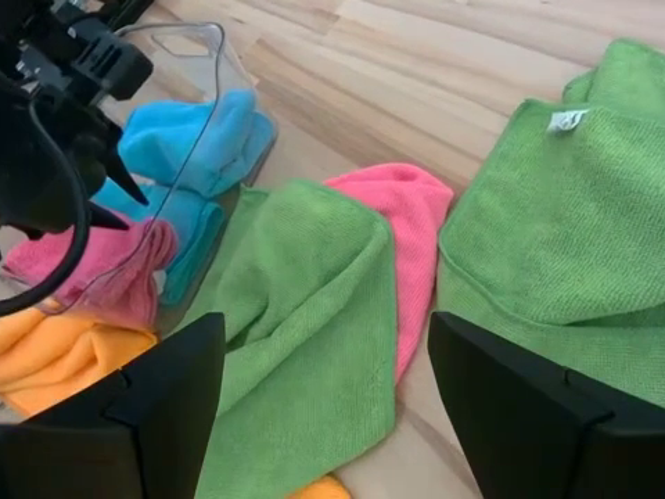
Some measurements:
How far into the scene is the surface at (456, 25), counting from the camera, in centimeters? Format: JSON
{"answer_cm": 38.5}
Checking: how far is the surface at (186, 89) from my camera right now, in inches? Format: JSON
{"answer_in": 20.1}
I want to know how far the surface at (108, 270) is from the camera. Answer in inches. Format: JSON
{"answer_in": 12.7}
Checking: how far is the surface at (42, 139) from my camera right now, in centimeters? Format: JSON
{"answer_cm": 20.7}
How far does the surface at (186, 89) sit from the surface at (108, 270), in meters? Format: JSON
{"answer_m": 0.276}
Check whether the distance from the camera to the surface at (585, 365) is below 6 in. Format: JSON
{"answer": false}
